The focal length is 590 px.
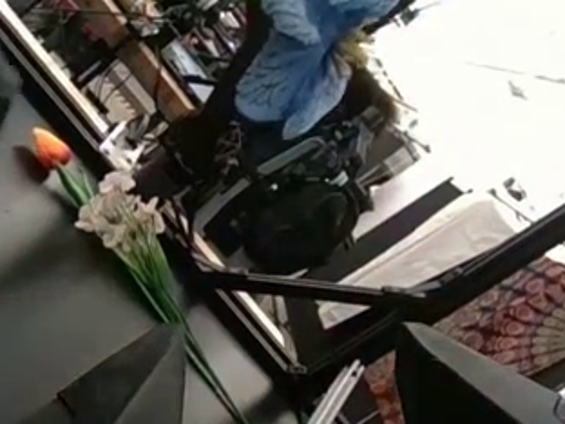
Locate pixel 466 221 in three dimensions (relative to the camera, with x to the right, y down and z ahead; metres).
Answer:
(1.203, 0.072, 3.960)

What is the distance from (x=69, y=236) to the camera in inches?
20.98

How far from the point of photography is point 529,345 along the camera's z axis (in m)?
2.839

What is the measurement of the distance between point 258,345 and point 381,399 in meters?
2.571

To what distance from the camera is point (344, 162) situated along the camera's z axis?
6.622 feet

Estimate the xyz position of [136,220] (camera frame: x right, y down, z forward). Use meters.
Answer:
(-0.153, 0.009, 0.603)

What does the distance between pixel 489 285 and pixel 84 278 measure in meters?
0.546

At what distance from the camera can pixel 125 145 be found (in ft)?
2.659

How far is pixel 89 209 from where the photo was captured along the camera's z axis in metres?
0.584

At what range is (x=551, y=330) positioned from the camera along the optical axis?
281.8cm

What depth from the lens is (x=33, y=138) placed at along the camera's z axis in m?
0.578

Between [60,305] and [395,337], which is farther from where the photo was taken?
[395,337]

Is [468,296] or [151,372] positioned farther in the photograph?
[468,296]

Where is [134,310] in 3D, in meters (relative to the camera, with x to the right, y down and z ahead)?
(-0.143, 0.096, 0.555)

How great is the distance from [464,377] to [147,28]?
5.979 ft

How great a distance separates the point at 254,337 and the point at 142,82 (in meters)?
1.167

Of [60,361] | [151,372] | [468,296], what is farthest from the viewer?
[468,296]

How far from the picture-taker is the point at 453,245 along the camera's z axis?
12.708ft

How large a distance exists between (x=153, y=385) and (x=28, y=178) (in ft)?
1.672

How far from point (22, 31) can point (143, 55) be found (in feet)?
3.292

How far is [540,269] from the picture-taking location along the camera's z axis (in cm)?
321.6

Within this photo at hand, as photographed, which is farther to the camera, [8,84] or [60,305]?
[60,305]

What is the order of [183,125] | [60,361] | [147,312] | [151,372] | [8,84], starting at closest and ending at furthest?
[151,372] → [8,84] → [60,361] → [147,312] → [183,125]
